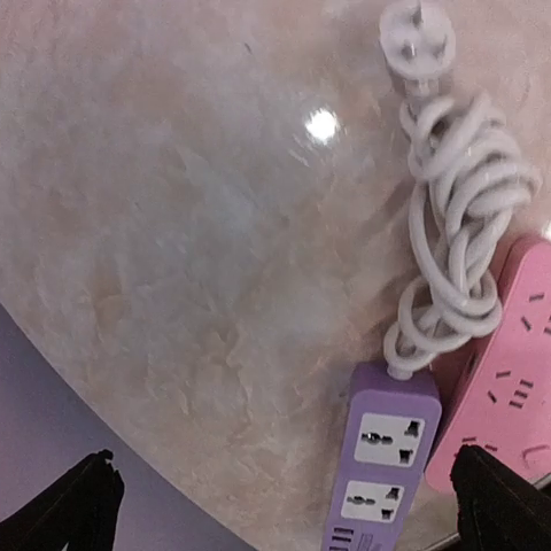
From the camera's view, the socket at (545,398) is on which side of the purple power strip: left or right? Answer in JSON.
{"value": "right"}
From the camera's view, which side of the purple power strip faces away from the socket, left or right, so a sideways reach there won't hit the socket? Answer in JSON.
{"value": "left"}
